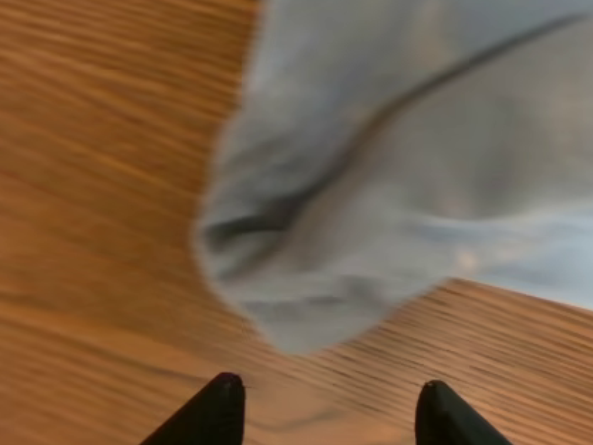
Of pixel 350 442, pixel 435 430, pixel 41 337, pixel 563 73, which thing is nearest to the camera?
pixel 435 430

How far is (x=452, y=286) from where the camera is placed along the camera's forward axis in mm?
144

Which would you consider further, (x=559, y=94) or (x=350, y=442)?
(x=350, y=442)

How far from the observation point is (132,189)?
0.164 metres

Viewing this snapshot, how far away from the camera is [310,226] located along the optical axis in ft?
0.488

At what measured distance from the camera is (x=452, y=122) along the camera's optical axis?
0.129m

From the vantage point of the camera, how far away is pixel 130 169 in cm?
16.2

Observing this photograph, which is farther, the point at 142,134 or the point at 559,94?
the point at 142,134

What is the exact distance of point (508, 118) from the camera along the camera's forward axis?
0.124 m

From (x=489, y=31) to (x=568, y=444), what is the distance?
0.139 meters

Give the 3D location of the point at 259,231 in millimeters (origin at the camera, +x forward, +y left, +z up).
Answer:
(156, 12, -3)

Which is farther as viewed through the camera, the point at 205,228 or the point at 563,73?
the point at 205,228

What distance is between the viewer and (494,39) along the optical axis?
0.392 ft

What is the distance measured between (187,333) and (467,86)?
13.1 centimetres

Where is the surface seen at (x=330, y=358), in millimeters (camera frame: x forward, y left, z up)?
(165, -13, -49)

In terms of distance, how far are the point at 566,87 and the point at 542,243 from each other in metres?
0.045

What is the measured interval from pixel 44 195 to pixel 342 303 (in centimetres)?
11.4

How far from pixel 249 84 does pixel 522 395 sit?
13.6 centimetres

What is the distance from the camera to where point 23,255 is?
186 millimetres

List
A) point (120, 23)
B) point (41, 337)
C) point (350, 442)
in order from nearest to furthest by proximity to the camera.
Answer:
point (120, 23)
point (350, 442)
point (41, 337)

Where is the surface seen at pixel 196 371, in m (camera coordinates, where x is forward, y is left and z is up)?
(0.183, 0.039, -0.059)

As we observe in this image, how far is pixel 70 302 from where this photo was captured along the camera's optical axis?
188 mm

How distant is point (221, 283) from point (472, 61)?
0.356ft
